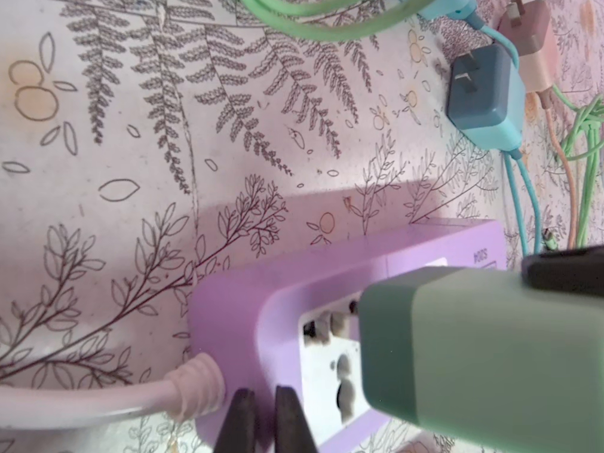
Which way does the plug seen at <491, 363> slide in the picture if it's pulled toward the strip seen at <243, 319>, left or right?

left

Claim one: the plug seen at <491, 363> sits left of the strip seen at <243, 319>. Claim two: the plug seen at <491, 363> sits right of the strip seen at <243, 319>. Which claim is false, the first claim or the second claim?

the first claim

